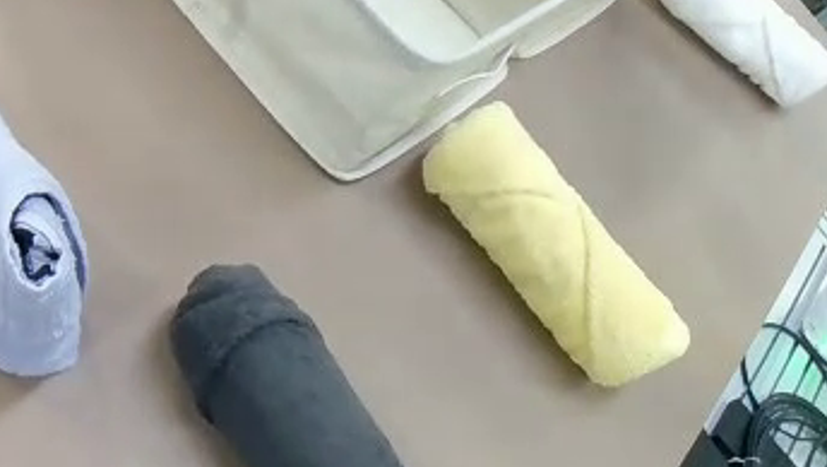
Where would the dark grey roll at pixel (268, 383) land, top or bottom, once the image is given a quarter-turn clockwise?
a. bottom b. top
b. top
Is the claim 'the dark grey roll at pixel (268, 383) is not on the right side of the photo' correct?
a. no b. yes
b. yes
